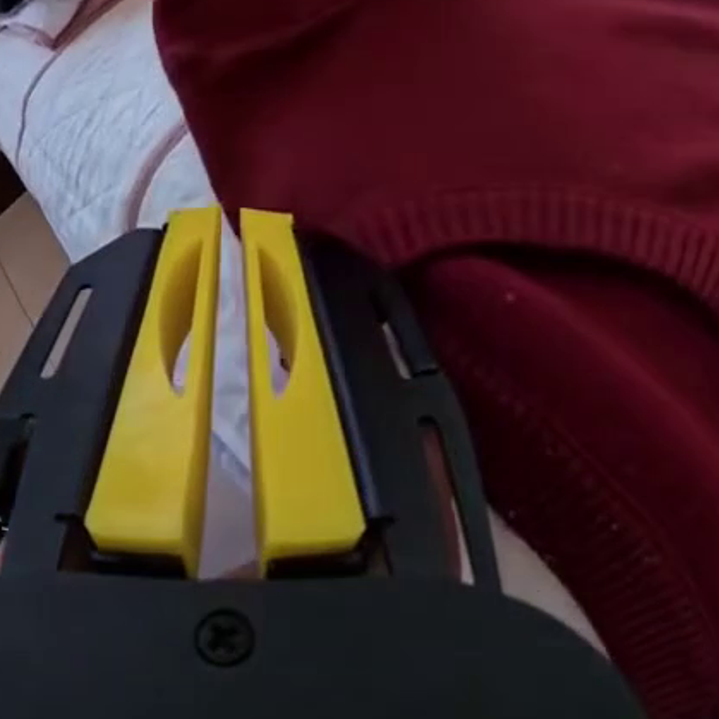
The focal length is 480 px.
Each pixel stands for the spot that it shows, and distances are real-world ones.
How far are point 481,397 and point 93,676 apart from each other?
0.129m

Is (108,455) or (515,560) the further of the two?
(515,560)

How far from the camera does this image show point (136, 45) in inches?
10.38

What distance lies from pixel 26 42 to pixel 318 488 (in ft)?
1.664

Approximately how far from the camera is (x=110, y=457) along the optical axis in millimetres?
66

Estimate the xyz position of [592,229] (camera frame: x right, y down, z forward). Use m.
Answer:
(0.081, -0.040, 0.153)

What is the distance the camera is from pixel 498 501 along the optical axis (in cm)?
15.3

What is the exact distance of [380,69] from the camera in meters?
0.196

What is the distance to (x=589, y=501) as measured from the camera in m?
0.136

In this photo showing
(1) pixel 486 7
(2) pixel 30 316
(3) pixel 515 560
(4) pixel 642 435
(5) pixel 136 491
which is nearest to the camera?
(5) pixel 136 491

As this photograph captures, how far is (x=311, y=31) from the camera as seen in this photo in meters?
0.201

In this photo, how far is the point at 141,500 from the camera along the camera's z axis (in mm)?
63

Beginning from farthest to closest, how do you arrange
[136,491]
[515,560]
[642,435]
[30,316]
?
[30,316] > [515,560] > [642,435] > [136,491]

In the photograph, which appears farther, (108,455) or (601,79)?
(601,79)

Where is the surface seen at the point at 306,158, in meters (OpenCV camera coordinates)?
(-0.019, -0.080, 0.181)

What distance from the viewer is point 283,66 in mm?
195

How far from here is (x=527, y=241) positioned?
15.5 centimetres

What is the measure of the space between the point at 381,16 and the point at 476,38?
5.1 cm

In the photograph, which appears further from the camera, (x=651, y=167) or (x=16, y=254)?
(x=16, y=254)

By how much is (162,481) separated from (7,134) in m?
0.456

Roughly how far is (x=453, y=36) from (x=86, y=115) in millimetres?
241

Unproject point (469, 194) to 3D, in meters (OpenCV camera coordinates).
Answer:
(0.040, -0.055, 0.162)

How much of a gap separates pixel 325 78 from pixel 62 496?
0.204m
